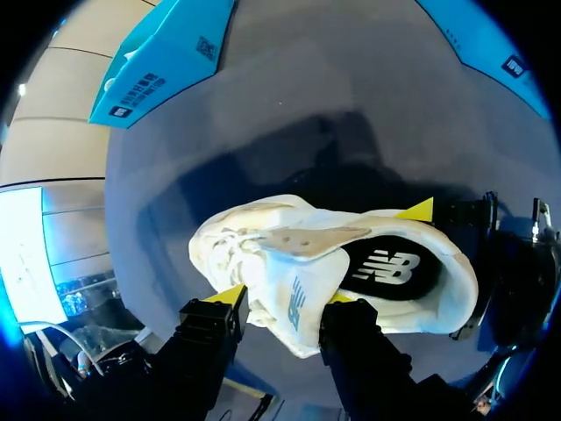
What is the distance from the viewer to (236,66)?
0.220 m

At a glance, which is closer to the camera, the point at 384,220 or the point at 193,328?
the point at 193,328

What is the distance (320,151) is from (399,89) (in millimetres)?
134

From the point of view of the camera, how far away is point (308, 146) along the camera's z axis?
198 mm

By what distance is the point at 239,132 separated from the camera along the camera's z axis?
0.745ft

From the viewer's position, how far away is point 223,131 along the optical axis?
236 millimetres

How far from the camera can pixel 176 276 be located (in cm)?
30.8

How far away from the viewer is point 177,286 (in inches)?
12.28

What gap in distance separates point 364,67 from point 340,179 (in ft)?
0.508

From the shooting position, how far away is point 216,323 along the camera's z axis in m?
0.071

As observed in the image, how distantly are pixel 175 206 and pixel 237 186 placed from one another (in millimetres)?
136

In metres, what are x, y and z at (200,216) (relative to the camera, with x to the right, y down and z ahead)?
(-0.120, 0.003, 0.265)

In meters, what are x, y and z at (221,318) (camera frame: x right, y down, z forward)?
(-0.026, 0.047, 0.072)

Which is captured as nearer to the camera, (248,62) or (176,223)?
(248,62)

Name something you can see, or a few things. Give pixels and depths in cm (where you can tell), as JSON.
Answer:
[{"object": "black insole", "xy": [391, 267], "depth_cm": 13.7}, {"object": "raised tongue", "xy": [293, 277]}]

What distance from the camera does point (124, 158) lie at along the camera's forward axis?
0.369 m

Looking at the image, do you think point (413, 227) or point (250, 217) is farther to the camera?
point (250, 217)

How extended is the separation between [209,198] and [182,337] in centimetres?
21.7
